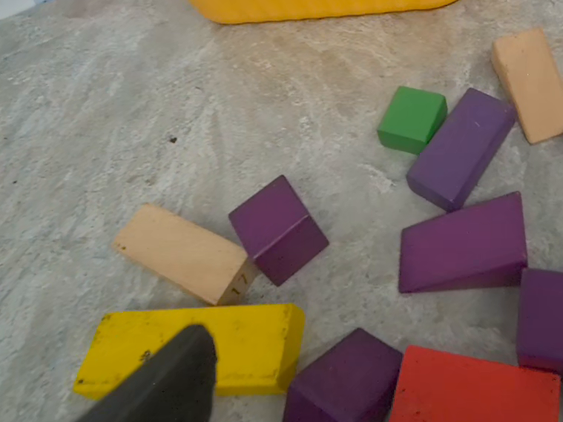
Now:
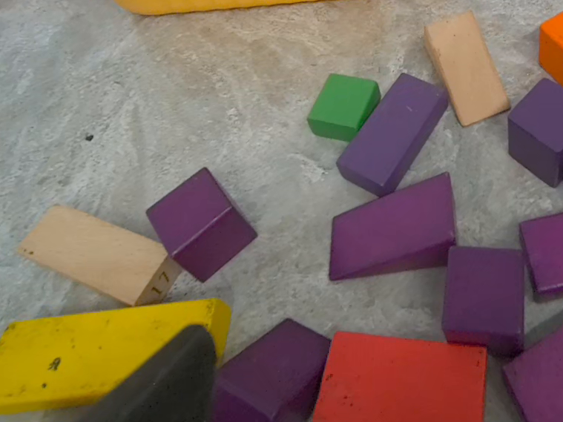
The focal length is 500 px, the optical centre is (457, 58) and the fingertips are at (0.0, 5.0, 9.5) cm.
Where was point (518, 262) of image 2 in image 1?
out of view
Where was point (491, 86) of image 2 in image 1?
[560, 104]
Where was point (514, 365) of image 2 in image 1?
out of view
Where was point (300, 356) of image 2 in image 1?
[374, 367]
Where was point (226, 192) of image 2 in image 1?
[300, 199]
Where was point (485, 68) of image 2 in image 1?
[553, 85]
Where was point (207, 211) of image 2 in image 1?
[285, 218]
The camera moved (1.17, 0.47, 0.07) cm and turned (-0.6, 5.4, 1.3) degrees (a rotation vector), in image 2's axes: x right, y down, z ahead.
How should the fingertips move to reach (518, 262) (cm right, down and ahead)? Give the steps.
In image 1: out of view, so can't triangulate
Depth by eye ≈ 18.9 cm
Right of the camera ≈ 2.3 cm
Down from the camera ≈ 7.2 cm
From the fingertips = (right, down, depth) - fingertips = (2.3, 7.2, 18.9) - (0.0, 5.0, 9.5) = (2.3, 2.2, 9.4) cm
Would closing now pinch that exact spot? no
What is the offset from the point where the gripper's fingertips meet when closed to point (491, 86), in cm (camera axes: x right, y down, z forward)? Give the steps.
In image 1: (560, 104)
Lens distortion: small
Corrected for the turn = (560, 104) rotated by (0.6, -5.4, -1.3) degrees = (513, 96)
Shift in x = 513 - 491 = 22 px
Pixels from centre = 513 - 457 = 56 px
Depth = (focal length × move right - pixels from centre × move ahead) / shift = (500 × 1.17 - 56 × 0.07) / 22 = (585 - 3.92) / 22 = 581.08 / 22 = 26.4 cm
Right of the camera = (x - centre x) × depth / focal length = (491 - 457) × 26.4 / 500 = 1.8 cm
Down from the camera = (y - centre y) × depth / focal length = (86 - 58) × 26.4 / 500 = 1.5 cm
From the fingertips = (right, down, depth) - fingertips = (1.8, 1.5, 26.4) - (0.0, 5.0, 9.5) = (1.8, -3.5, 16.9) cm
Would closing now pinch that exact spot? no
